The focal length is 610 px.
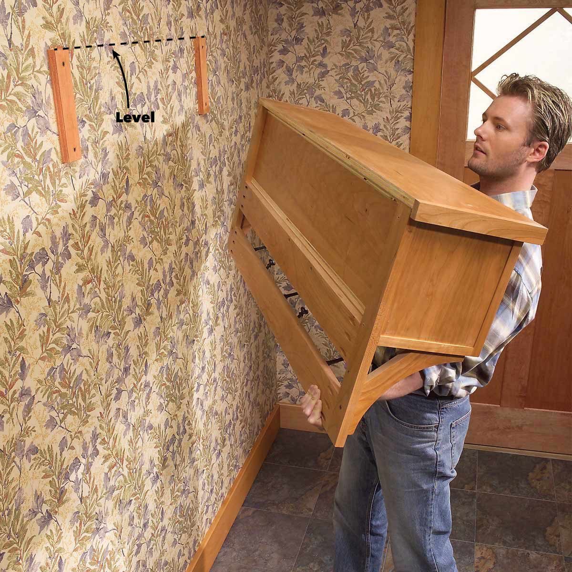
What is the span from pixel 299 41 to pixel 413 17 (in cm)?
49

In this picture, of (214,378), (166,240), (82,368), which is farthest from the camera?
(214,378)

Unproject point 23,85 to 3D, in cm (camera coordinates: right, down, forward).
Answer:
(-49, -37, 113)

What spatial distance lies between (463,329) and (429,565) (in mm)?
730

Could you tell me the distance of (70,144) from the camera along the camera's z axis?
1258 mm

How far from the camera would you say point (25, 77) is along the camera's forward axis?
3.72 ft

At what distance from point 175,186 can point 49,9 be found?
673 mm

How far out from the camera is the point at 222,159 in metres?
2.20

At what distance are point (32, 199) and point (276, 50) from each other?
1.80 meters

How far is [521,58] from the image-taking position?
2.50 meters

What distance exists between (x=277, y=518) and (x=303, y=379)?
1.26 meters

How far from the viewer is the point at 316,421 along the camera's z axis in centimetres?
130

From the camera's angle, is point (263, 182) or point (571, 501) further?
point (571, 501)

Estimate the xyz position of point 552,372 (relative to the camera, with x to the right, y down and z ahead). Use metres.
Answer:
(1.22, 0.40, 2.79)

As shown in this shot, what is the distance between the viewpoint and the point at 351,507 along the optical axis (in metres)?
1.80

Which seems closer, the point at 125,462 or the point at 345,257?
the point at 345,257

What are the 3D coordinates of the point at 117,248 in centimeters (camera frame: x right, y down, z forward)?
(-42, -9, 150)

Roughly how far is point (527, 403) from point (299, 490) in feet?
3.78

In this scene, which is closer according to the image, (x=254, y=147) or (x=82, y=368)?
(x=82, y=368)

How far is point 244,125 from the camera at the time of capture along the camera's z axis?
2.44 m

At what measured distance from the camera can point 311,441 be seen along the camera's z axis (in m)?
3.01

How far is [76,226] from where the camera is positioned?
4.34ft

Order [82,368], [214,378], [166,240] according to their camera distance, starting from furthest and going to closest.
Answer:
[214,378]
[166,240]
[82,368]
